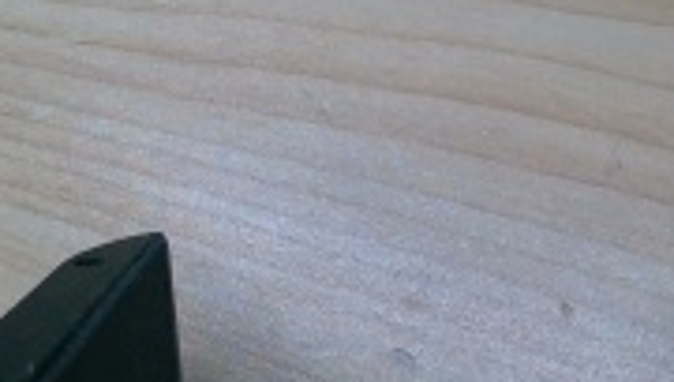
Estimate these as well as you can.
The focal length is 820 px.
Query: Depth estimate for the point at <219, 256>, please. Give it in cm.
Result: 11.4
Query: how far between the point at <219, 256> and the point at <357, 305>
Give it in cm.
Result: 2.1
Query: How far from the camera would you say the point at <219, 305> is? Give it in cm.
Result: 11.0
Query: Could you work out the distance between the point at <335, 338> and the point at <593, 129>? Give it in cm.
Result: 5.1
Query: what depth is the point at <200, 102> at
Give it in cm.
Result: 12.9
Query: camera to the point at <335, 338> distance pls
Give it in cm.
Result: 10.6
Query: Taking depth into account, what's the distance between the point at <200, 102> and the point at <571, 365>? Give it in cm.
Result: 6.8
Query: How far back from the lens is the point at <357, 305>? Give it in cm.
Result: 10.9
